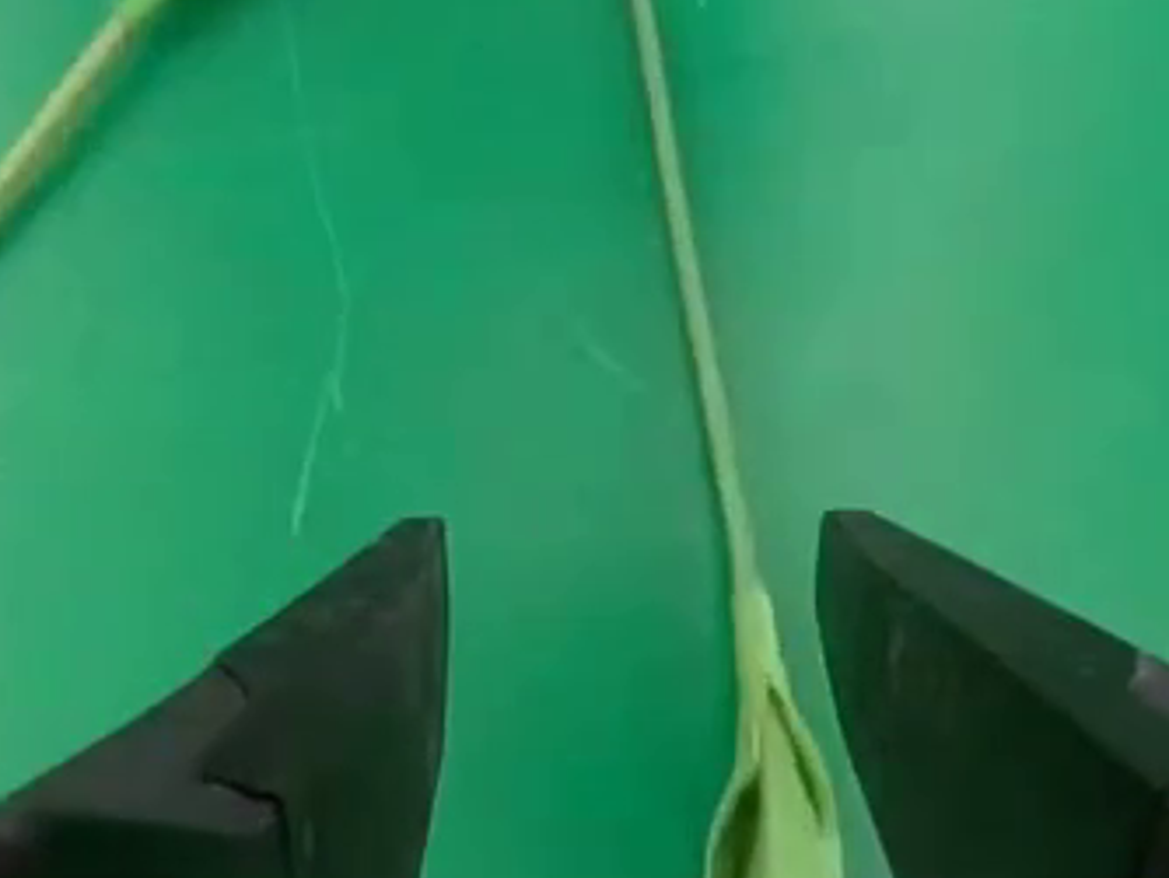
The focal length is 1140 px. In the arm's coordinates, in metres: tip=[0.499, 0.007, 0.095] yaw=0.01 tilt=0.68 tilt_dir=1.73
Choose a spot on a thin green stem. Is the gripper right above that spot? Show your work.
Thin green stem: pixel (670, 211)
Going straight down, the gripper lands at: (633, 654)
Offset right in the image ≈ 0.010 m
Offset up in the image ≈ 0.084 m
Image right, in the arm's axes = (cos(yaw), sin(yaw)) = (cos(0.01), sin(0.01)) = (1.000, 0.010)
Image up, in the arm's axes = (-sin(yaw), cos(yaw)) = (-0.010, 1.000)
Move = offset right * image right + offset up * image up = 0.010 * (1.000, 0.010) + 0.084 * (-0.010, 1.000) = (0.009, 0.084) m
New position = tip + move = (0.499, 0.007) + (0.009, 0.084) = (0.508, 0.091) m
Distance to move = sqrt(0.009^2 + 0.084^2) = 0.084 m
Lined up (within 0.02 m)? 0.084 >= 0.02, so no
